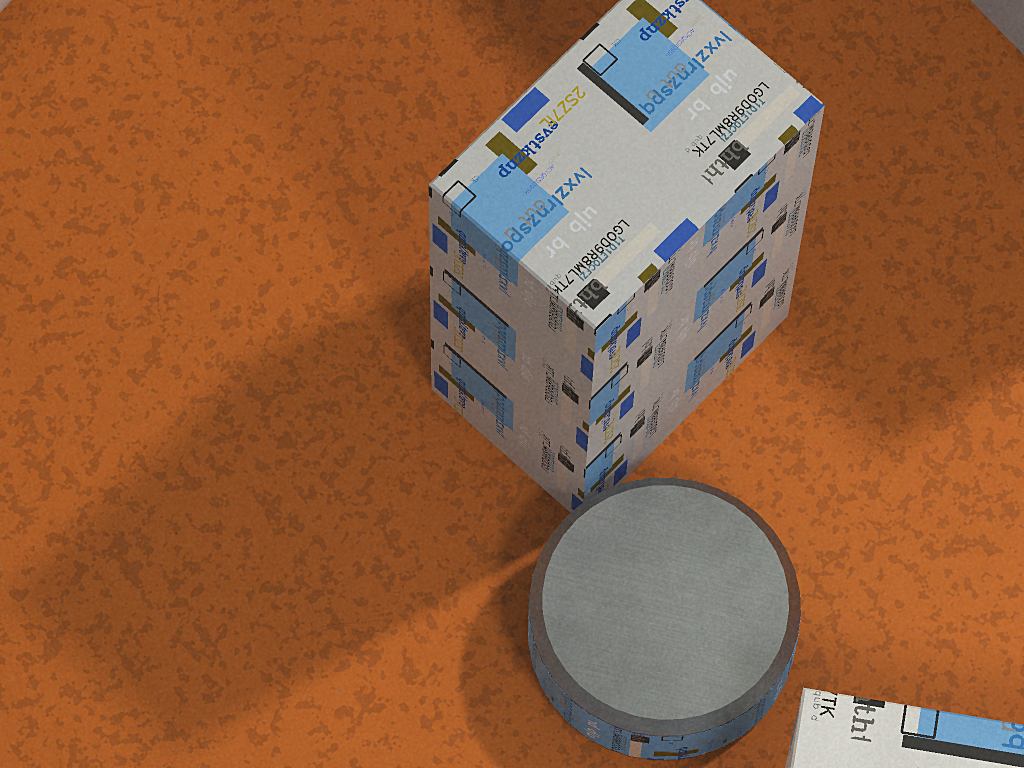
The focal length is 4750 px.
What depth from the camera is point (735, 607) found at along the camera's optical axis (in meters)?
1.478

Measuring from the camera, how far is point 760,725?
4.924 ft

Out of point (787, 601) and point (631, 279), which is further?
point (787, 601)

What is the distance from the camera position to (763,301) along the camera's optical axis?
1508mm

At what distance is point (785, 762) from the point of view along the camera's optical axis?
1.497 metres

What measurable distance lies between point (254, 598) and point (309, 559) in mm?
22

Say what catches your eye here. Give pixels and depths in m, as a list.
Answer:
- box (618,242): 1.377 m

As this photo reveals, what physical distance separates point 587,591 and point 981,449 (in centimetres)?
14.7

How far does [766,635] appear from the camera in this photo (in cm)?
147.5

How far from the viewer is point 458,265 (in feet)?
4.659

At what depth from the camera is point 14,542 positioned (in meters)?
1.520

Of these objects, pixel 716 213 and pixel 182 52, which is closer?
pixel 716 213

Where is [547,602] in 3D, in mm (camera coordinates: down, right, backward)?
(68, 11, -1478)

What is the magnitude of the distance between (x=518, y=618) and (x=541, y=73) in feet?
0.627

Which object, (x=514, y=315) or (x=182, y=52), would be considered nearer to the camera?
(x=514, y=315)

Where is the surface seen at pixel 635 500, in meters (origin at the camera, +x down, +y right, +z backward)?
(0.037, 0.039, -1.490)

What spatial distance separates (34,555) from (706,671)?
22.1 cm

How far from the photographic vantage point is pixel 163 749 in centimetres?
149.6
